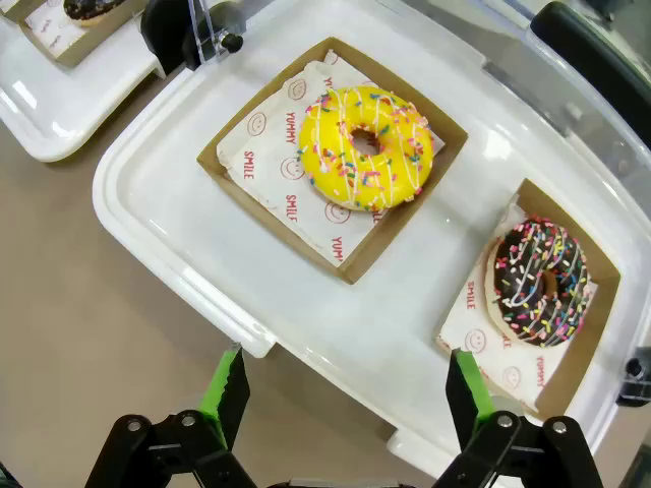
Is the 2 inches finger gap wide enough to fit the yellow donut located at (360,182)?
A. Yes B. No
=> B
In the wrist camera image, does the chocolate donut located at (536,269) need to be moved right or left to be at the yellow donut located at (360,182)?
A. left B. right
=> A
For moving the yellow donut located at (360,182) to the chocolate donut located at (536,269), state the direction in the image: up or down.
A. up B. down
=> B
